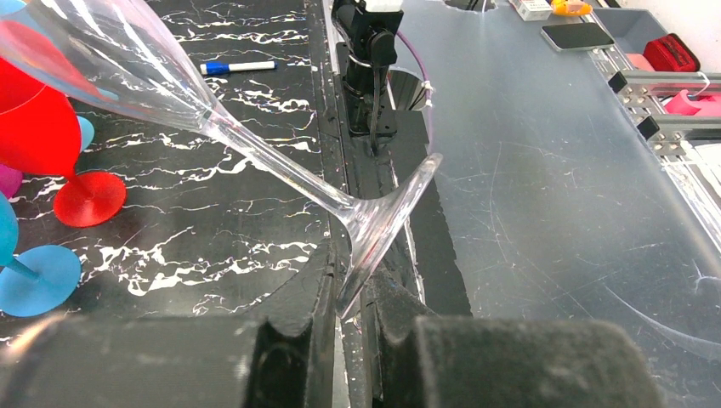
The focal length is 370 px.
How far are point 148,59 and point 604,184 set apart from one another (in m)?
0.610

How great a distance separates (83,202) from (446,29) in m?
0.643

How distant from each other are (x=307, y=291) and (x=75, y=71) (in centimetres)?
11.7

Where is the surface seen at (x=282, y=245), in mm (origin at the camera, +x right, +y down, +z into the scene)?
(-82, 43, 422)

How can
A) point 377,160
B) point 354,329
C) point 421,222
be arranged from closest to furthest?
point 354,329, point 421,222, point 377,160

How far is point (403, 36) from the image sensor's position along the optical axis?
64.6 cm

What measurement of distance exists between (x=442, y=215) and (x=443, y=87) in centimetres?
24.7

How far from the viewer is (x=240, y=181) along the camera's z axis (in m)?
0.458

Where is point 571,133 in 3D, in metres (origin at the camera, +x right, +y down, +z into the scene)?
(0.351, -0.120, 0.588)

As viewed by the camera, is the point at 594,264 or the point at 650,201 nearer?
the point at 594,264

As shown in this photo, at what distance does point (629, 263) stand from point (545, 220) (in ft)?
0.392

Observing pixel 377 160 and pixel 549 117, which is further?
pixel 549 117

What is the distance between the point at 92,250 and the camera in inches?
15.36

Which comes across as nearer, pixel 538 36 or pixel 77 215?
pixel 77 215

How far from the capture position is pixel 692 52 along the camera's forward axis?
1.894 meters

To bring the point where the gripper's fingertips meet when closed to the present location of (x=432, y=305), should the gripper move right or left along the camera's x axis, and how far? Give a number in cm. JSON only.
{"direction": "right", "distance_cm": 8.9}

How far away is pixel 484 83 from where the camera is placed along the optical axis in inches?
24.34

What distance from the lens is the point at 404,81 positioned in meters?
0.594

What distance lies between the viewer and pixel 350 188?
0.477 metres

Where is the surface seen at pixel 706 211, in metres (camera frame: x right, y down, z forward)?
(0.526, 0.005, 0.542)

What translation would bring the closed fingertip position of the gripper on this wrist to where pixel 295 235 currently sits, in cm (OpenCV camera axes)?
(-6.6, 1.4, 28.2)

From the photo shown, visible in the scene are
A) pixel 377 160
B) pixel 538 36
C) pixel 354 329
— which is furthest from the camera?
pixel 538 36

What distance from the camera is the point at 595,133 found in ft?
1.957

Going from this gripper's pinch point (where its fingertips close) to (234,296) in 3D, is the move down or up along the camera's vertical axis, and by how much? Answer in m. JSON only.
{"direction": "down", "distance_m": 0.076}

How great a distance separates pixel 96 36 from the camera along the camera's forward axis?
0.125m

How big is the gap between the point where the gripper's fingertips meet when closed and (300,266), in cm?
27.3

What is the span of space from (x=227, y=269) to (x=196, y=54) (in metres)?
0.361
